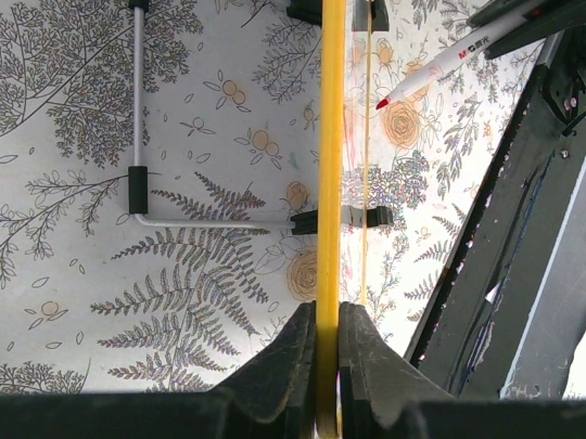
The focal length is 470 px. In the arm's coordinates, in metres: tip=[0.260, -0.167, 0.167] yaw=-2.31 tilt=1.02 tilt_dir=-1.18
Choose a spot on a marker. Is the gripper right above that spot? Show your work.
Marker: pixel (483, 37)
Where the gripper would land: (185, 289)
Gap right in the picture ≈ 0.096 m
Gap up in the picture ≈ 0.122 m
Picture right, in the arm's axes = (cos(yaw), sin(yaw)) = (cos(-2.31), sin(-2.31)) = (-0.674, -0.739)
Picture up, in the arm's axes = (-sin(yaw), cos(yaw)) = (0.739, -0.674)
Move = gap right × picture right + gap up × picture up = 0.096 × (-0.674, -0.739) + 0.122 × (0.739, -0.674) = (0.025, -0.153) m
Target = tip + move = (0.260, -0.167) + (0.025, -0.153) = (0.285, -0.320) m
Distance to move = √(0.025² + (-0.153)²) = 0.155 m
Lined up (within 0.02 m)? 0.155 ≥ 0.02, so no
